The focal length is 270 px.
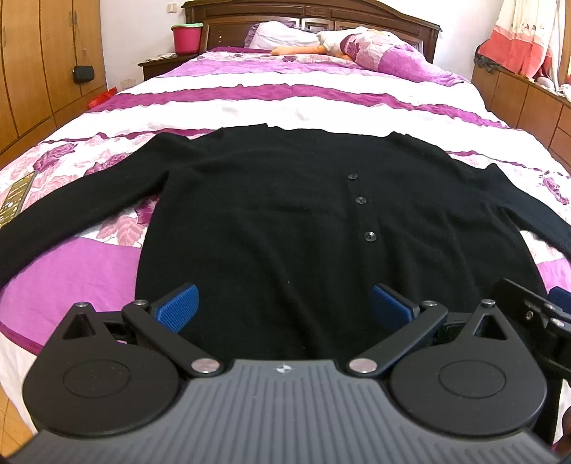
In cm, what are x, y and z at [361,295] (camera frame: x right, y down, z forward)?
(6.2, 5.8, 20.6)

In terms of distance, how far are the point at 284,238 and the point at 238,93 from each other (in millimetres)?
554

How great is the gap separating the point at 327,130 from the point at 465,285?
1.135 feet

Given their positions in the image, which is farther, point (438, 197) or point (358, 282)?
point (438, 197)

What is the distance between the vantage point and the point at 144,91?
780 millimetres

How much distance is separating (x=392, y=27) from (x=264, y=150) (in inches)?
86.12

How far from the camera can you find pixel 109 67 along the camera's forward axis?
1.862 m

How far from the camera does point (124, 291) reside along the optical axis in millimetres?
193

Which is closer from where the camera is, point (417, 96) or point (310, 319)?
point (310, 319)

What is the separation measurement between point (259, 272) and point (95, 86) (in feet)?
8.887

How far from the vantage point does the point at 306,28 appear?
1.662 metres

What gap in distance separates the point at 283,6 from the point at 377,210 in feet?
7.046

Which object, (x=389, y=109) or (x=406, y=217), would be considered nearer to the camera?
(x=406, y=217)

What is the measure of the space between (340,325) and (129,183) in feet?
0.919

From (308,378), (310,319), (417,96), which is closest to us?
(308,378)

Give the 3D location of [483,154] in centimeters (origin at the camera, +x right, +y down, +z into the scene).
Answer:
(41.5, -14.7, 43.2)

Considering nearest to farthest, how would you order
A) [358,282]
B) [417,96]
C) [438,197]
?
[358,282]
[438,197]
[417,96]

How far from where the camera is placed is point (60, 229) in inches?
8.72

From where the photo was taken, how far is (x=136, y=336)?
0.076 metres

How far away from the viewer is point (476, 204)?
0.293m

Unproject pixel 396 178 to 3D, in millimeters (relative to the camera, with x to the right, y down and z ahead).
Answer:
(149, -62, 333)

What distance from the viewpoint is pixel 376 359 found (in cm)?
6.2

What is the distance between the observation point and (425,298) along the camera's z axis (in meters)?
0.202
